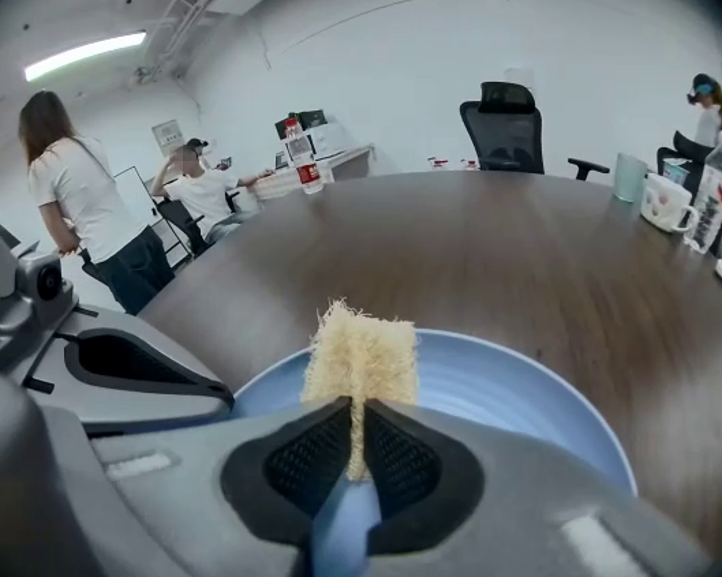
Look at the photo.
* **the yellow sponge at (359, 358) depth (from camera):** 4.7in
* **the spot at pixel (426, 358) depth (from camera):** 4.8in
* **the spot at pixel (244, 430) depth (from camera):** 2.3in
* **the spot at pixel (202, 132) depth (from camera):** 110.7in
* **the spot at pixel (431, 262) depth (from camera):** 9.3in
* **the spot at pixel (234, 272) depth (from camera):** 13.4in
